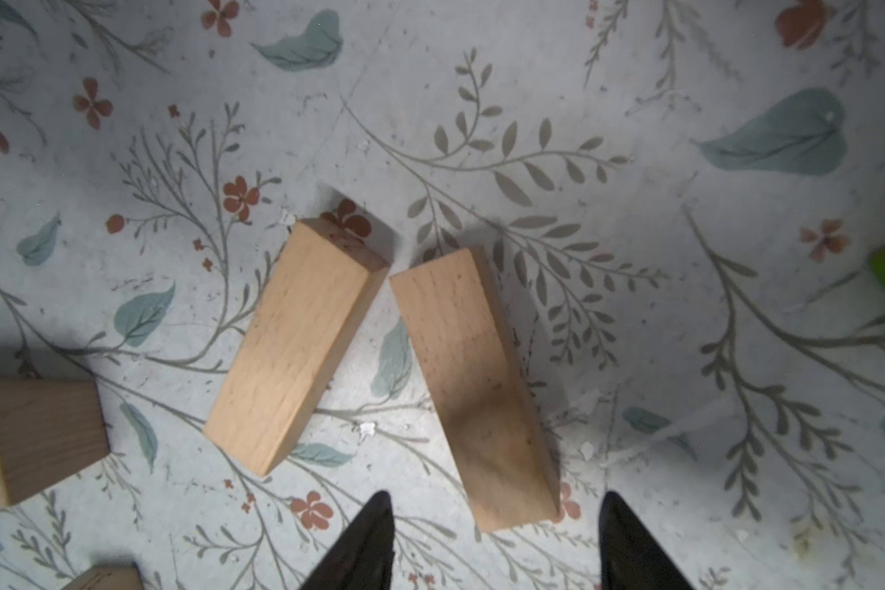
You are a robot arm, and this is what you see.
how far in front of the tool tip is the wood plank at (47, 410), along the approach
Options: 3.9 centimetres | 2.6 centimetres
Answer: 3.9 centimetres
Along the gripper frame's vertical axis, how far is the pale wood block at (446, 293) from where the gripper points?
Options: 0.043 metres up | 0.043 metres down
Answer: 0.043 metres up
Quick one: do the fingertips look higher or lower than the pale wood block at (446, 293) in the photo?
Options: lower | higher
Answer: lower
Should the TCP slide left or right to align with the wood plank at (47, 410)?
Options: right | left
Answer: left
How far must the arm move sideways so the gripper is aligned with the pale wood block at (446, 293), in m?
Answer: 0.012 metres left
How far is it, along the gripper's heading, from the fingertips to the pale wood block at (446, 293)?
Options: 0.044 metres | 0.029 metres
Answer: 0.029 metres
